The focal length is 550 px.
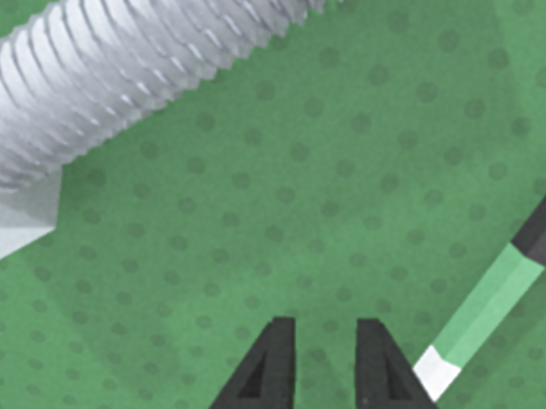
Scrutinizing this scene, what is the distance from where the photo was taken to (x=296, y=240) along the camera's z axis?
0.113 m

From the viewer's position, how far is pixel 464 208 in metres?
0.105

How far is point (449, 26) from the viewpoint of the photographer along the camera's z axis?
9.2 cm

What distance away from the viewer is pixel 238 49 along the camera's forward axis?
8.1 centimetres

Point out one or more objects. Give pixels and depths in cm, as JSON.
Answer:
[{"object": "bolt", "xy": [128, 40], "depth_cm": 7.7}]

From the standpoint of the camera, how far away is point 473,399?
0.124 meters

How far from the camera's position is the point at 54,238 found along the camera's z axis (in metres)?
0.123

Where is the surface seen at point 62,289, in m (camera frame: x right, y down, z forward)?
(-0.047, 0.019, 0.128)

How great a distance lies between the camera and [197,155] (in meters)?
0.109

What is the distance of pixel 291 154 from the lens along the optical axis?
0.347 ft

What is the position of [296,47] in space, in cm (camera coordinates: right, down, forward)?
(0.5, -2.7, 9.8)
